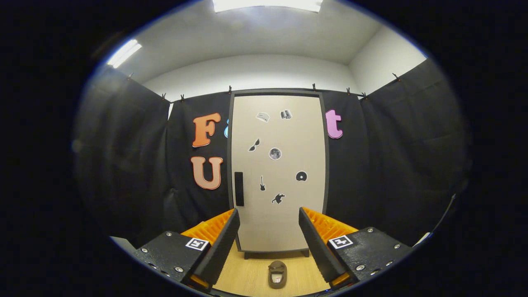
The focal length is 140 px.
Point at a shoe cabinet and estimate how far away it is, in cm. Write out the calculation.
Pixel: (278, 173)
Edge pixels: (230, 171), (328, 171)
Apparent size = 328 - 230 = 98 px
Real size ≈ 35.8 cm
Depth = focal length * real size / apparent size = 140 * 35.8 / 98 = 51.1 cm
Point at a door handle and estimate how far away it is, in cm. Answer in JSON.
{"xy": [239, 189], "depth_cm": 45.2}
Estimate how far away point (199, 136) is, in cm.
100.5
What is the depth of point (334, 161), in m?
1.012
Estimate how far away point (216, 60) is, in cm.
134.0
